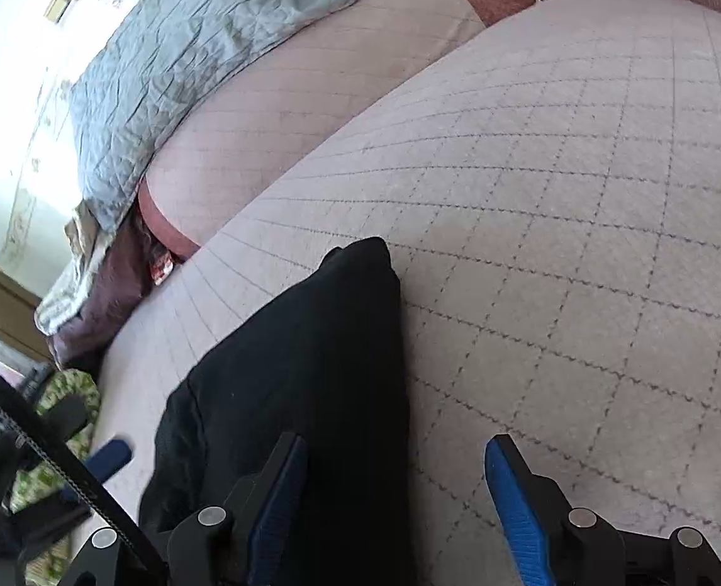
* **real distance the spot at 347,453 to the spot at 463,164:** 203 millimetres.
* **sensor-to-spot at 470,474 distance:** 132 millimetres.
* **the spot at 307,559 camera depth:** 102 millimetres.
* **the spot at 347,453/the spot at 277,340 farther from lens:** The spot at 277,340.
* **direct distance the spot at 307,559–the spot at 622,97:** 294 millimetres.
* **the spot at 463,164 z-depth:** 250 millimetres.
